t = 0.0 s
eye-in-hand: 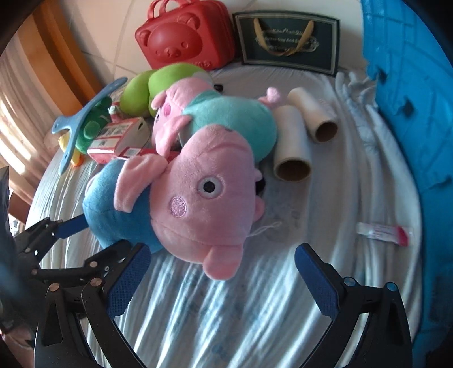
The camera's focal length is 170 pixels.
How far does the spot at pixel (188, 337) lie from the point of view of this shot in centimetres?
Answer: about 12.4 cm
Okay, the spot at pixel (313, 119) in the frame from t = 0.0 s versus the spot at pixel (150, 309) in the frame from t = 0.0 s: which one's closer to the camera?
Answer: the spot at pixel (150, 309) in the frame from t = 0.0 s
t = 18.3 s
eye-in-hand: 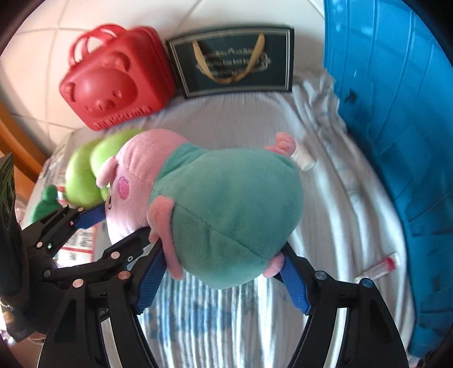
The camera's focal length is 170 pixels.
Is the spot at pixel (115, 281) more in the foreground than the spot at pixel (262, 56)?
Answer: yes
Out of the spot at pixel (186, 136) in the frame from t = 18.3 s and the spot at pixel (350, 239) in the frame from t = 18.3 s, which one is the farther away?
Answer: the spot at pixel (186, 136) in the frame from t = 18.3 s
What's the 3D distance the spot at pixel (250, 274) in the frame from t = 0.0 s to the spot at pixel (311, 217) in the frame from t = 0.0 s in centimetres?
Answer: about 8.3 cm
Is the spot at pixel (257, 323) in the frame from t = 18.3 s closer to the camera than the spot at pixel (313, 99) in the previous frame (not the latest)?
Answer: yes
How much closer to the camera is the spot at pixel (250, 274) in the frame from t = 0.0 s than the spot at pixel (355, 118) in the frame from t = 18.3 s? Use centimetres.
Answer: 7.4 cm
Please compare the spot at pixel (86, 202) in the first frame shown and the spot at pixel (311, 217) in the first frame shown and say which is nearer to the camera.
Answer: the spot at pixel (86, 202) in the first frame shown
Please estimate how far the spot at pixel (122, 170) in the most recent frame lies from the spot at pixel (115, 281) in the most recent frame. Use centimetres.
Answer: about 9.0 cm
